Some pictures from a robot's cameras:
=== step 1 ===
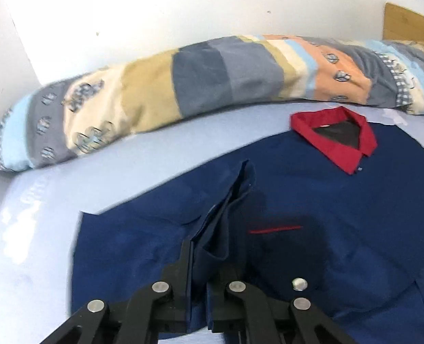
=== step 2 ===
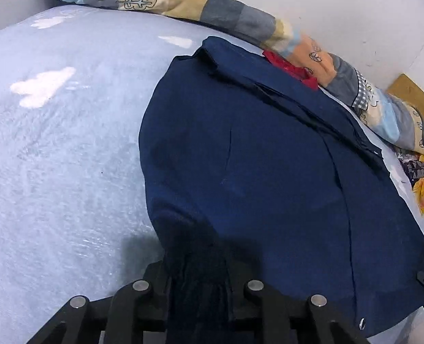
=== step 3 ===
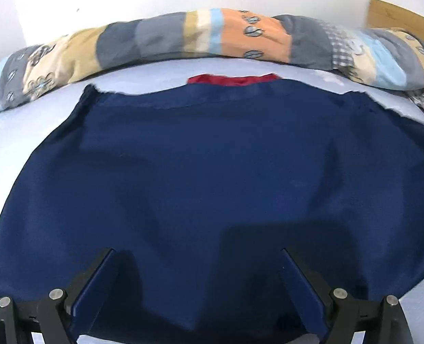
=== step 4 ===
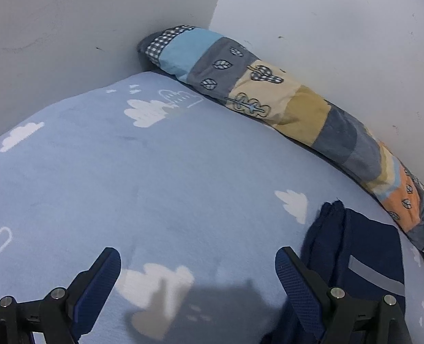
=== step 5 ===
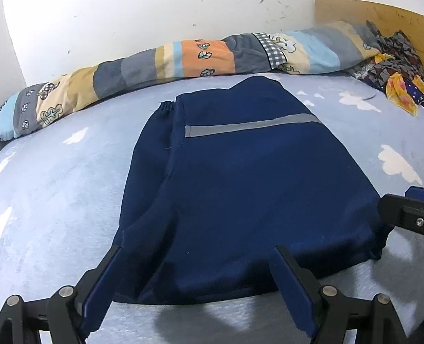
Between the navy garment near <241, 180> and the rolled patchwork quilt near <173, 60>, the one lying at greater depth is the rolled patchwork quilt.
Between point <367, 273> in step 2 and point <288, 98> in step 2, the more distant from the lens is point <288, 98> in step 2.
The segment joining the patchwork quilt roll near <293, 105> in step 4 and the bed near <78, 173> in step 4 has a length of 52.4 centimeters.
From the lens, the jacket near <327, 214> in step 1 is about 23.0 centimeters away.
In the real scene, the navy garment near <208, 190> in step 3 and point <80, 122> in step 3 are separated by 20.3 centimeters, point to point.
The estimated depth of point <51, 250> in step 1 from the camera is 25.8 centimeters.
